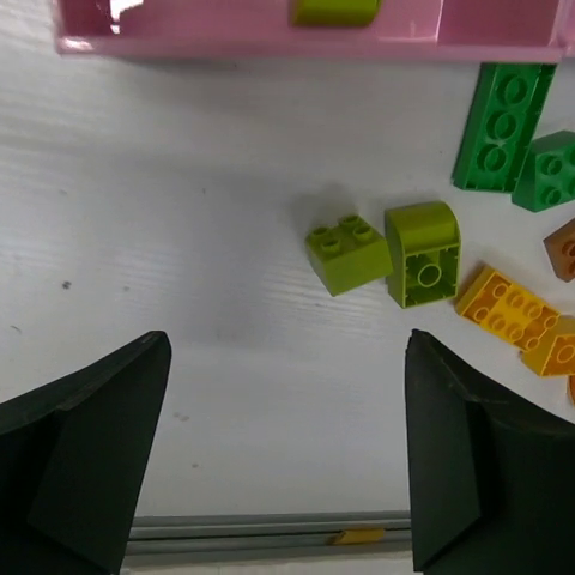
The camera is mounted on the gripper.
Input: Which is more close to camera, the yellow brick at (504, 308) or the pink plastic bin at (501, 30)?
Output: pink plastic bin
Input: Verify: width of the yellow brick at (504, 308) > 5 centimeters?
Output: No
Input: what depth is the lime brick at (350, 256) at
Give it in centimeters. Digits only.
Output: 21.3
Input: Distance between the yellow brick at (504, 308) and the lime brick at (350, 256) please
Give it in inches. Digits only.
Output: 4.4
